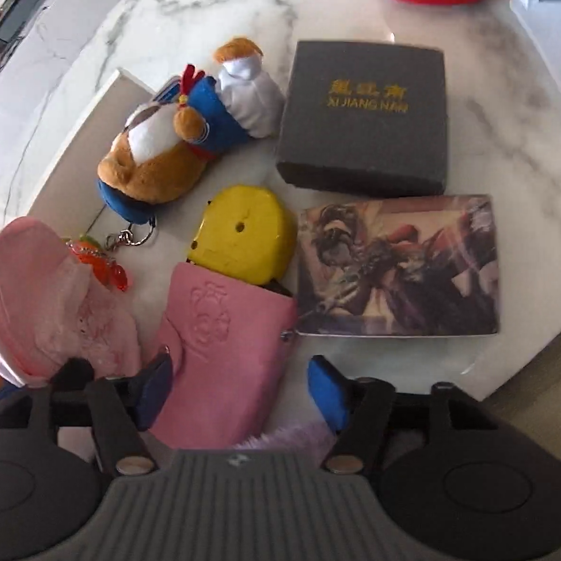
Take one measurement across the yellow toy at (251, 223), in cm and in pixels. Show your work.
True size ≈ 5.0 cm
Opposite edges: (231, 277), (265, 188)
Apparent size = √((265 − 231)² + (277 − 188)²) = 95 px
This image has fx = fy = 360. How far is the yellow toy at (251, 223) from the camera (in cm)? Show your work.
Depth = focal length × true size / apparent size = 360 × 5.0 / 95 = 18.9 cm
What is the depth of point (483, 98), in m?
0.141
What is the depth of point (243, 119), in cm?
17.7
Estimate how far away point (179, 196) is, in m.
0.219
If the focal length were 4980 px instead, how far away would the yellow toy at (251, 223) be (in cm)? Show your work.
Depth = focal length × true size / apparent size = 4980 × 5.0 / 95 = 262.1 cm
